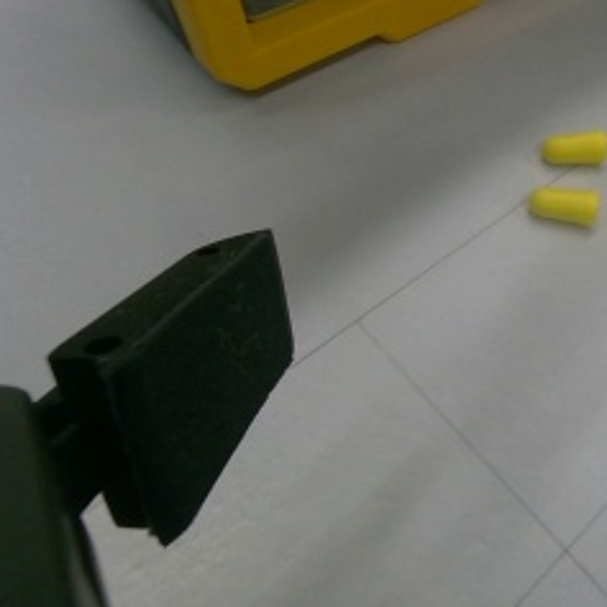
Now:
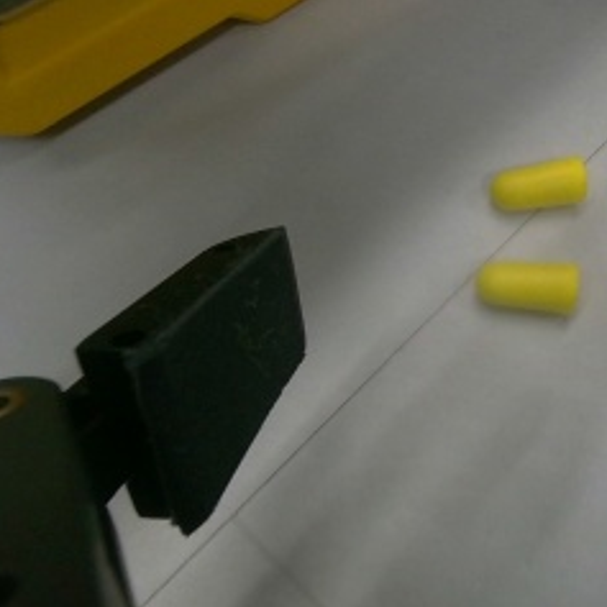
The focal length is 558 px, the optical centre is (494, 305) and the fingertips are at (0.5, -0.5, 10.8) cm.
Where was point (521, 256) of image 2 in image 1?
[561, 187]
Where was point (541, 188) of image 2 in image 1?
[577, 148]
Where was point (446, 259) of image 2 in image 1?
[508, 187]
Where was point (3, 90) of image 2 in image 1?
[248, 57]
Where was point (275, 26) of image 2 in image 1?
[403, 46]
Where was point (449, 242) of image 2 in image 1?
[510, 179]
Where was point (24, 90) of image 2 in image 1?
[257, 60]
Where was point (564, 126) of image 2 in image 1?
[595, 118]
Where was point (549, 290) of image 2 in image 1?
[578, 205]
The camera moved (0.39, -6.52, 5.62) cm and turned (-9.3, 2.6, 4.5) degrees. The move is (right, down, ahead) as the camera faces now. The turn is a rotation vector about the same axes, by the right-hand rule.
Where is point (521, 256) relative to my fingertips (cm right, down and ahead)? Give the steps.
In image 1: (561, 187)
Lens distortion: small
Without the rotation = (561, 187) rotated by (9.3, -2.6, -4.5) degrees = (525, 85)
Disparity in y = 85 - 256 = -171 px
Pixels from centre = 85 - 305 = -220 px
Depth = (focal length * move down - pixels from centre * move ahead) / disparity = (558 * (-6.52) - (-220) * 5.62) / (-171) = (-3638.16 - (-1236.4)) / (-171) = -2401.76 / (-171) = 14.0 cm
Right of the camera = (x - centre x) * depth / focal length = (521 - 494) * 14.0 / 558 = 0.7 cm
Down from the camera = (y - centre y) * depth / focal length = (256 - 305) * 14.0 / 558 = -1.2 cm
Offset = (right, down, depth) - fingertips = (0.7, -1.2, 14.0) - (0.5, -0.5, 10.8) = (0.2, -0.7, 3.2) cm
Between the fingers? no
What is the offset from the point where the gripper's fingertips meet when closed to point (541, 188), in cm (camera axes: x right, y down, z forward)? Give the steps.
In image 1: (577, 148)
Lens distortion: small
Without the rotation = (577, 148) rotated by (9.3, -2.6, -4.5) degrees = (539, 40)
Disparity in y = 40 - 188 = -148 px
Pixels from centre = 40 - 305 = -265 px
Depth = (focal length * move down - pixels from centre * move ahead) / disparity = (558 * (-6.52) - (-265) * 5.62) / (-148) = (-3638.16 - (-1489.3)) / (-148) = -2148.86 / (-148) = 14.5 cm
Right of the camera = (x - centre x) * depth / focal length = (541 - 494) * 14.5 / 558 = 1.2 cm
Down from the camera = (y - centre y) * depth / focal length = (188 - 305) * 14.5 / 558 = -3.0 cm
Offset = (right, down, depth) - fingertips = (1.2, -3.0, 14.5) - (0.5, -0.5, 10.8) = (0.7, -2.5, 3.7) cm
Between the fingers? no
